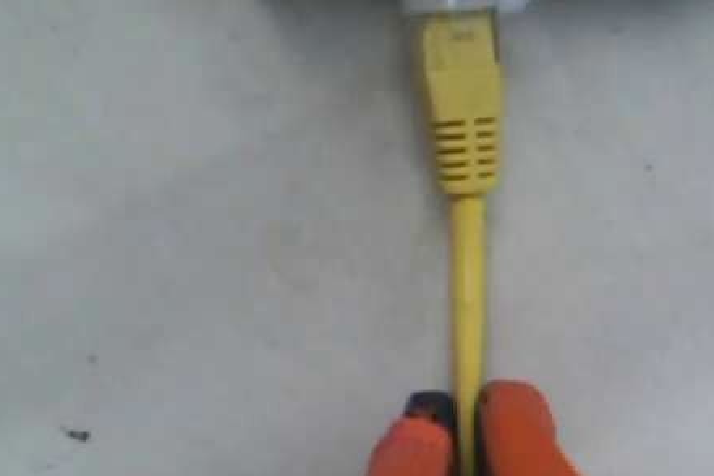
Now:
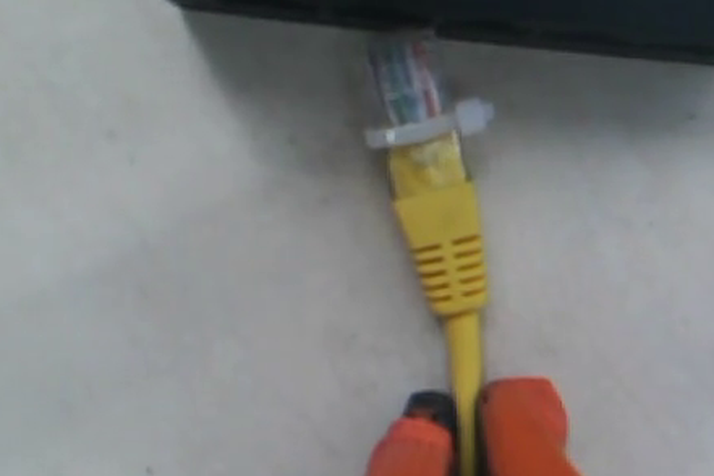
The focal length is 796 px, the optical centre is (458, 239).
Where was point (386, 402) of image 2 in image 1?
[325, 296]
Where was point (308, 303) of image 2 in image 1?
[250, 198]
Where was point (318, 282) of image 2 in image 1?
[260, 178]
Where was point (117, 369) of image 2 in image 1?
[61, 257]
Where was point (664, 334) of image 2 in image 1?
[589, 239]
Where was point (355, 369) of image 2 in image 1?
[296, 264]
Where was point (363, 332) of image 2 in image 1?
[304, 229]
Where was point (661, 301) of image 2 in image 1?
[586, 208]
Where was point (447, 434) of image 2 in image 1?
on the gripper
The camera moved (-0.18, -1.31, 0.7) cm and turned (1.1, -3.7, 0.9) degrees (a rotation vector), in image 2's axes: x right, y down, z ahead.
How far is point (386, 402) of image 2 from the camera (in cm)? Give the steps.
Match in image 1: (325, 296)
Lens distortion: small
With the camera's turn undone = (325, 296) rotated by (-1.1, 3.7, -0.9) degrees = (378, 312)
Shift in y = 312 − 402 = -90 px
Pixels from centre = 312 − 239 = 73 px
Depth = (focal length × move down − pixels from centre × move ahead) / shift = (796 × (-1.31) − 73 × 0.7) / (-90) = (-1042.76 − 51.1) / (-90) = -1093.86 / (-90) = 12.2 cm
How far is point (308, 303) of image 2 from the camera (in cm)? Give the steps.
Match in image 1: (250, 198)
Lens distortion: small
With the camera's turn undone = (250, 198) rotated by (-1.1, 3.7, -0.9) degrees = (304, 217)
Shift in y = 217 − 303 = -86 px
Pixels from centre = 217 − 239 = -22 px
Depth = (focal length × move down − pixels from centre × move ahead) / shift = (796 × (-1.31) − (-22) × 0.7) / (-86) = (-1042.76 − (-15.4)) / (-86) = -1027.36 / (-86) = 11.9 cm
